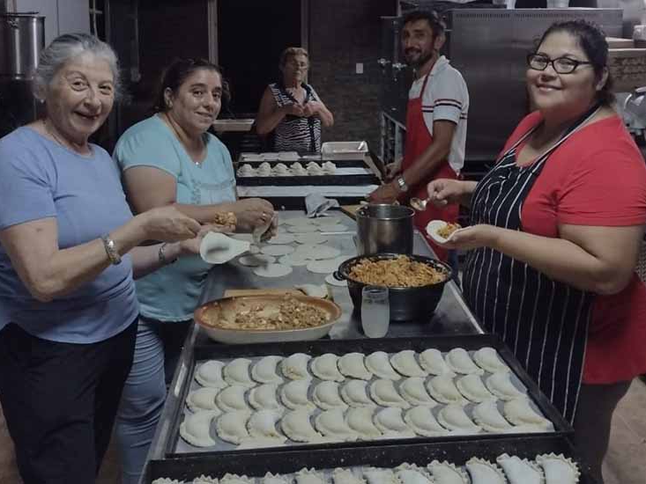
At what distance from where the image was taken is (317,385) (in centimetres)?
171

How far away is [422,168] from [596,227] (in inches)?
76.6

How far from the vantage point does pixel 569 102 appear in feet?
6.05

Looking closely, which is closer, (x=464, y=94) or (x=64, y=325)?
(x=64, y=325)

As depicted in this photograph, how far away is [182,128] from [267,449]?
1426 millimetres

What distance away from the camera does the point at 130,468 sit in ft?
8.02

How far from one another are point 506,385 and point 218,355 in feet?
2.29

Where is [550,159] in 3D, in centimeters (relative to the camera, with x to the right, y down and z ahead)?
(58, -21, 186)

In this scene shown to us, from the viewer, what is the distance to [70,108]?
1832mm

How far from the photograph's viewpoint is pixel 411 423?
1.56 meters

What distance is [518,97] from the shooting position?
203 inches

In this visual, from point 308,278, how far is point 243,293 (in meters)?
0.37

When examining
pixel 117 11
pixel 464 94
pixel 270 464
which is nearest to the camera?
pixel 270 464

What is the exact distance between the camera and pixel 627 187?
1714 mm

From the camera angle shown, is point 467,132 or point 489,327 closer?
point 489,327

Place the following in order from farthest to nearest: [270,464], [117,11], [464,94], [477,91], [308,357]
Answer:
1. [117,11]
2. [477,91]
3. [464,94]
4. [308,357]
5. [270,464]

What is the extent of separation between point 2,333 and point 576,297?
1444 mm

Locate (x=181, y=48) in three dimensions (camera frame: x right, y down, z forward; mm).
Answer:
(-1838, -2507, 9647)

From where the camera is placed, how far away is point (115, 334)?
6.53 ft

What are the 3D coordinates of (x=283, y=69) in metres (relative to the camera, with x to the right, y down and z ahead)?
(-0.27, -1.16, 4.99)

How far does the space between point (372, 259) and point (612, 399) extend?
806mm

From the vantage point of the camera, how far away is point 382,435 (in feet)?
5.01

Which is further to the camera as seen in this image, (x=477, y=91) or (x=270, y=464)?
(x=477, y=91)
